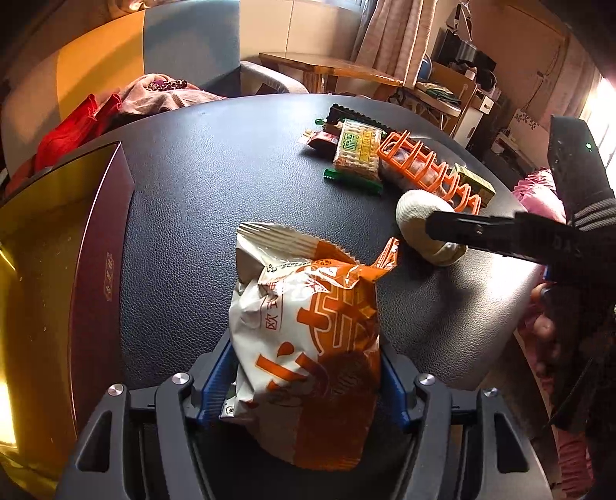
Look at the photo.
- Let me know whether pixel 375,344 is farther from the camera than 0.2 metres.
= No
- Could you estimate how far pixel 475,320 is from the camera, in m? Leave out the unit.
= 0.162
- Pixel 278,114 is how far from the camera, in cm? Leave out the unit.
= 31.9
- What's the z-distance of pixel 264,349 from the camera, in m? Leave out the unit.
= 0.086
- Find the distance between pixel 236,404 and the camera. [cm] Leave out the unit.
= 8.3
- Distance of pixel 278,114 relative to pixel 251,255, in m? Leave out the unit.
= 0.321
